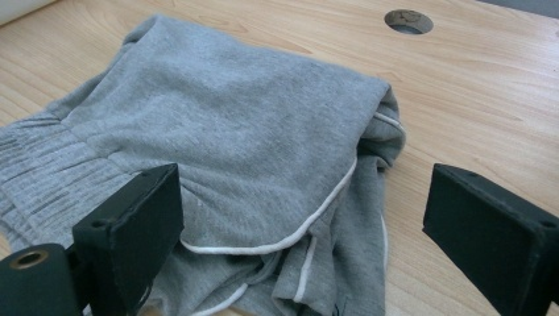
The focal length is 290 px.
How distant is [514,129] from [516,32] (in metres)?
0.145

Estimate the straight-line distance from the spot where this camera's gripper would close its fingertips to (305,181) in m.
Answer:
0.017

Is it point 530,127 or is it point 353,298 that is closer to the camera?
point 353,298

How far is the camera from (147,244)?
0.234 feet

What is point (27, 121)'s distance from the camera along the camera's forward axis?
0.167 m

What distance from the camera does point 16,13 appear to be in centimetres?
29.6

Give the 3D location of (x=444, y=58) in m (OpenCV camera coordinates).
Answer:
(0.153, -0.091, 0.262)

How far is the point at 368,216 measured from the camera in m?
0.159

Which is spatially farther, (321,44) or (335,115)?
(321,44)

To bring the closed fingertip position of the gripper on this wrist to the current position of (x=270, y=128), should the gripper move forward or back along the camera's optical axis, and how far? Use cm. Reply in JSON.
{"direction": "forward", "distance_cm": 3.2}

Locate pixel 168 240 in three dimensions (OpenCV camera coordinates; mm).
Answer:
(-32, 24, 84)

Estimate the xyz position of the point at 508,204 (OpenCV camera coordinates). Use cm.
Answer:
(5.4, 1.1, 6.6)

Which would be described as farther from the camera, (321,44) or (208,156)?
(321,44)

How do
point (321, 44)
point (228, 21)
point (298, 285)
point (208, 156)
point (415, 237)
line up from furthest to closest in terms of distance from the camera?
point (228, 21), point (321, 44), point (415, 237), point (208, 156), point (298, 285)

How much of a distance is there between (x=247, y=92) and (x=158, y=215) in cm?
9.3

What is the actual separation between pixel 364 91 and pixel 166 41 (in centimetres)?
13.6

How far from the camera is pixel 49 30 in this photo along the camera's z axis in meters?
0.290

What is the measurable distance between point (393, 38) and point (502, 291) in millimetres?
268

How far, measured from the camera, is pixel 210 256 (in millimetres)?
129

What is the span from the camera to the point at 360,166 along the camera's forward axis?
0.574 ft

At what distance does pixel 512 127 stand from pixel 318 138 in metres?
0.176

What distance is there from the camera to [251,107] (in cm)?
15.3

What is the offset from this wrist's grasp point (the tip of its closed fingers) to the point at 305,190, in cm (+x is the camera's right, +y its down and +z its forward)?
(0.3, 0.8, 1.4)

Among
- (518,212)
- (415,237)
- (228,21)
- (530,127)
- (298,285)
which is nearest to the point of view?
(518,212)

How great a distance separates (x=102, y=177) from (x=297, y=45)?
207 mm

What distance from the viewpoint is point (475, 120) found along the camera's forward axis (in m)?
0.217

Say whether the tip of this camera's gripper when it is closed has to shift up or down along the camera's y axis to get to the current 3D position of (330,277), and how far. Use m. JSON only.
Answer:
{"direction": "down", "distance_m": 0.047}
